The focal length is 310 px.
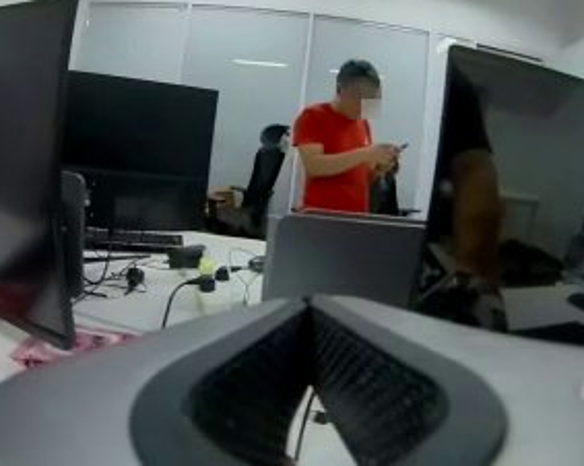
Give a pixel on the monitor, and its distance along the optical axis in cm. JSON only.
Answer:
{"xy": [578, 180], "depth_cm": 27.9}

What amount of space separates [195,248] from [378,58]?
2.534 meters

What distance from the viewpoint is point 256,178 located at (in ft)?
6.404

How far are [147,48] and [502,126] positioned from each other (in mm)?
3083

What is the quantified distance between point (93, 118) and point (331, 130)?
0.910 meters

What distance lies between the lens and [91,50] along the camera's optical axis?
238.0cm

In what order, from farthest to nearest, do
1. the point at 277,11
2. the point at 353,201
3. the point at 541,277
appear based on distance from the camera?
the point at 277,11
the point at 353,201
the point at 541,277

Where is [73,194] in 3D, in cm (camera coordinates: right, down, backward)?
(-39.3, -5.0, -49.3)

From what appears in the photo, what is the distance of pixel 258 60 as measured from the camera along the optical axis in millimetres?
2422

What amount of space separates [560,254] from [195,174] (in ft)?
2.407

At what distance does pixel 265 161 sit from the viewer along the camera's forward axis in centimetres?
192.1

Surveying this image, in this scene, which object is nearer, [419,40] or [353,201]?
[353,201]

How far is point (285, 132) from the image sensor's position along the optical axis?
79.74 inches

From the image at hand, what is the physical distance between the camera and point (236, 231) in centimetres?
202.1

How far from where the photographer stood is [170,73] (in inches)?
96.53

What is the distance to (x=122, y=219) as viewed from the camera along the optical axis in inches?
28.13

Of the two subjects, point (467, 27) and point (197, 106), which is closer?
point (197, 106)

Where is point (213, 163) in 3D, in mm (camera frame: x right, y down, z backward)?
(-707, -600, -2679)
